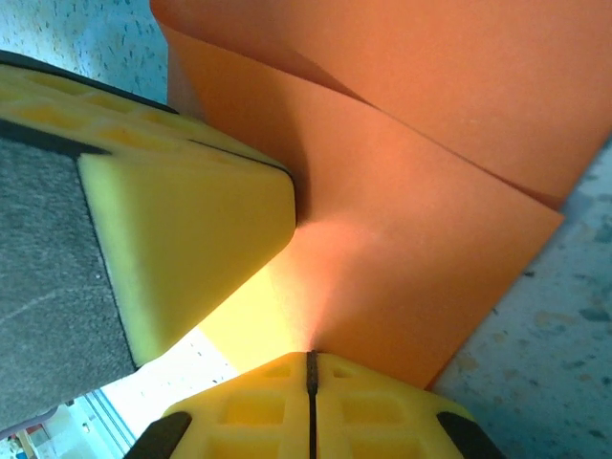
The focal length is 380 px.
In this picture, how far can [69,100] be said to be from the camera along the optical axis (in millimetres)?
66

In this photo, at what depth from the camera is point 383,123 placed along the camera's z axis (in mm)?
62

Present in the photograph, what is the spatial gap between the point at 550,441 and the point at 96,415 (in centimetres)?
34.9

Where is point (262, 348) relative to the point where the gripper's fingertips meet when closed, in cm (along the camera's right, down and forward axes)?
(-1.4, -0.1, 1.6)

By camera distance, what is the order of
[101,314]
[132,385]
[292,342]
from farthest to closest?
[132,385] → [292,342] → [101,314]

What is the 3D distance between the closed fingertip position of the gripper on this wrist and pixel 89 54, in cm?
12.8

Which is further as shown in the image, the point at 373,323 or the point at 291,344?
the point at 291,344

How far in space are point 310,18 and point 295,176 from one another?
0.029 meters

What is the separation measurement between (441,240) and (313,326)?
4.1cm

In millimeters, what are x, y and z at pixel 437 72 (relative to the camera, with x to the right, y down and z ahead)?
(19, -24, 54)

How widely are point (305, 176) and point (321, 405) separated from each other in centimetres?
4.4

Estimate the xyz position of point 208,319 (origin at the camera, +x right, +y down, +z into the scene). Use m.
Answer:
(-0.033, 0.029, 0.126)

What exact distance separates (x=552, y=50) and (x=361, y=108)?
1.10 inches

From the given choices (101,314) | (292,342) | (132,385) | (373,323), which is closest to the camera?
(101,314)

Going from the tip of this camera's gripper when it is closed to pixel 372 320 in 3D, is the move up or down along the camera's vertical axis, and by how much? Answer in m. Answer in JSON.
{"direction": "up", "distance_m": 0.017}

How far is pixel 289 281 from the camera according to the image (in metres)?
0.091

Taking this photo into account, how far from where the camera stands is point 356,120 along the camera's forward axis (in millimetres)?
65

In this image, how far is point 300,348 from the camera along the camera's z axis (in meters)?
0.097

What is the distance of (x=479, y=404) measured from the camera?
0.067 metres

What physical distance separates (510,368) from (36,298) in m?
0.073

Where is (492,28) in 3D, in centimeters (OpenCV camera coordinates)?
(2.4, -2.7, 4.8)

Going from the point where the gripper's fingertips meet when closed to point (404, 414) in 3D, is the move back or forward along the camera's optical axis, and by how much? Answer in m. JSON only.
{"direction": "back", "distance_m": 0.030}

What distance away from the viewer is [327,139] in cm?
7.1

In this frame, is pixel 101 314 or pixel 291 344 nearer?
pixel 101 314

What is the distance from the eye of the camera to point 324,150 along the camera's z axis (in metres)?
0.072

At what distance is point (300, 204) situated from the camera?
81mm

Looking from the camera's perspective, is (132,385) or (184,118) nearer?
(184,118)
